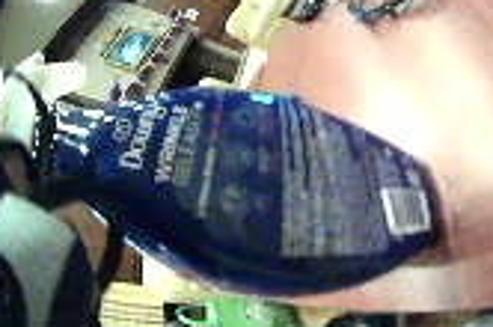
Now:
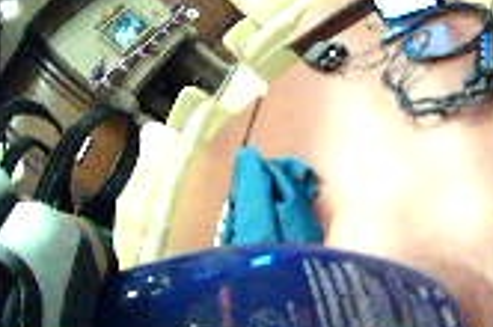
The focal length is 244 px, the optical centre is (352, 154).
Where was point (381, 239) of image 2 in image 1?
hidden
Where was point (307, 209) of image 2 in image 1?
hidden
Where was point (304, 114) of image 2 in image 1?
[293, 60]
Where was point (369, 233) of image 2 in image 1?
hidden
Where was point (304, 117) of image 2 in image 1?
[293, 62]
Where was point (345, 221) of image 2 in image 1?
hidden
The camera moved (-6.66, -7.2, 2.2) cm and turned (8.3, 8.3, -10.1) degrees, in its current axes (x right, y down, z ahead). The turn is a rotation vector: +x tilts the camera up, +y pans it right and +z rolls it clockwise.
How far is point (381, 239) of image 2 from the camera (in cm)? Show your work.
Same point in image 1: hidden, so can't triangulate
Estimated depth: about 24.0 cm
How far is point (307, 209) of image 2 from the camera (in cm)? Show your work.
Same point in image 1: hidden, so can't triangulate
Estimated depth: about 30.2 cm
